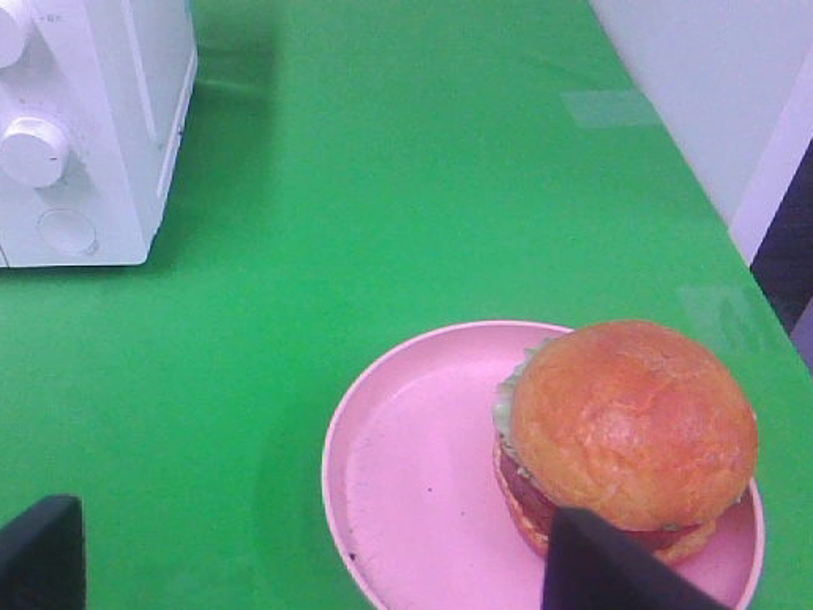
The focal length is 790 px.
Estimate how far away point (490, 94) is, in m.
0.664
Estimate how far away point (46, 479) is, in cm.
42.0
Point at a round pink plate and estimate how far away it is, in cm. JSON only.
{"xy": [425, 506], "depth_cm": 39.4}
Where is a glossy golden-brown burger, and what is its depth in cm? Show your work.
Pixel: (625, 432)
Edge pixels: (499, 443), (756, 443)
Size in the image = 756 - 499 = 257 px
Actual size ~ 10.2 cm
Distance = focal length * actual size / size in the image = 790 * 10.2 / 257 = 31.4 cm
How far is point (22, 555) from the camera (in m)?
0.094
